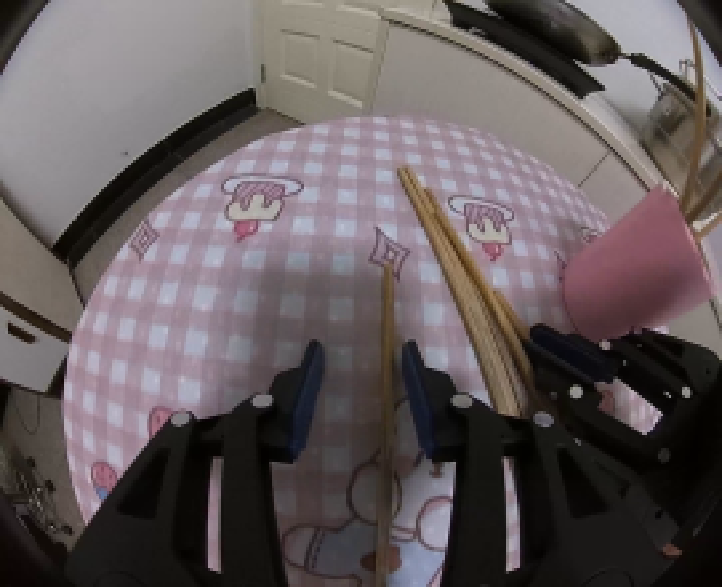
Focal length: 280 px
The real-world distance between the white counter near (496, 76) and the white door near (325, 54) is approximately 94 centimeters.
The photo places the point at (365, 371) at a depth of 12 centimeters.
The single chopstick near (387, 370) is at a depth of 13 centimeters.
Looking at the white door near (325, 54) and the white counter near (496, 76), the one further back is the white door.
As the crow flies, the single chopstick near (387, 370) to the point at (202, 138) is 150 centimeters.
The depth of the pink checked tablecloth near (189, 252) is 14 centimeters.
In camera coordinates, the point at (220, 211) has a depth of 15 centimeters.
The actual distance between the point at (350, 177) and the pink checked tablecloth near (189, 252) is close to 11 centimeters.
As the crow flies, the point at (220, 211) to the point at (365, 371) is 12 centimeters.
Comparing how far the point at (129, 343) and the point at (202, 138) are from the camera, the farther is the point at (202, 138).
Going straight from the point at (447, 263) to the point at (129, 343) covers 18 centimeters.
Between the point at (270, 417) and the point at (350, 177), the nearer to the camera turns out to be the point at (270, 417).
